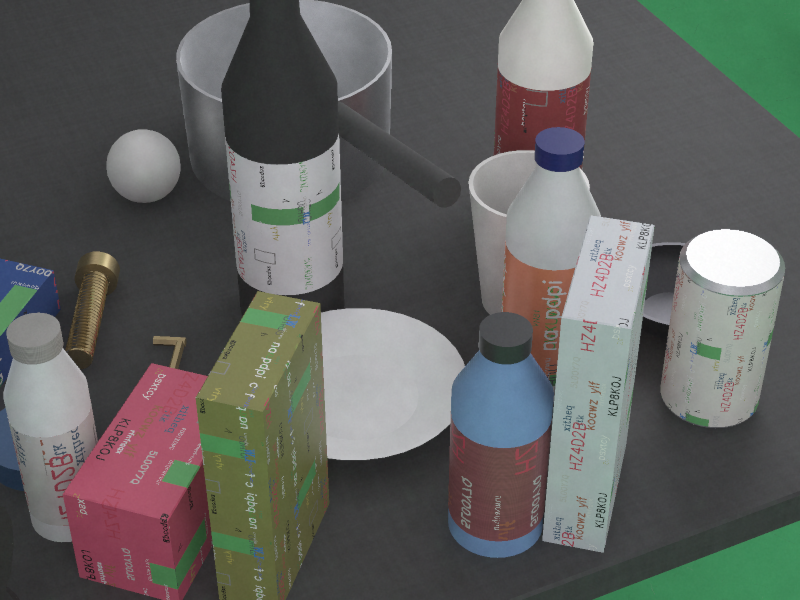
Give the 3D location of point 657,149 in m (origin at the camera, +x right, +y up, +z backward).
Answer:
(0.213, 0.125, -1.284)

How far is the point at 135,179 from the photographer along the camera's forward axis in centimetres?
119.0

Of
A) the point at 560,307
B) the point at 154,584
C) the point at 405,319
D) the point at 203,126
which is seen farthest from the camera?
the point at 203,126

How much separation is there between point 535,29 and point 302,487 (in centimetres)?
38.8

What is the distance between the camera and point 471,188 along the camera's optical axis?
1064 mm

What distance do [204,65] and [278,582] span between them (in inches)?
20.82

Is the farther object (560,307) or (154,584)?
(560,307)

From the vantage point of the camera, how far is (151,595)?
92.1 cm

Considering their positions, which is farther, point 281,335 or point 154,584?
point 154,584

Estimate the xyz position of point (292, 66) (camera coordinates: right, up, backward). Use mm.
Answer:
(-68, 147, -976)

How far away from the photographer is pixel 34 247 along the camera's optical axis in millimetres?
1183

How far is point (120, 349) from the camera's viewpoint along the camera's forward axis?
3.586ft

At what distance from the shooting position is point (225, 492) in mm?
856

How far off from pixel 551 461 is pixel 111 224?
18.03 inches

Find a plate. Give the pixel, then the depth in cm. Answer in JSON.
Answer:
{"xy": [384, 382], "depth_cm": 106.0}

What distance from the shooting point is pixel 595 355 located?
2.787 feet

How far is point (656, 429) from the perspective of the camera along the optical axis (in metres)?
1.030

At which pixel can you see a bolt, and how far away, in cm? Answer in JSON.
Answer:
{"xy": [90, 304], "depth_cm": 109.4}

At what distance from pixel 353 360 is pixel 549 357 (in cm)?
14.2
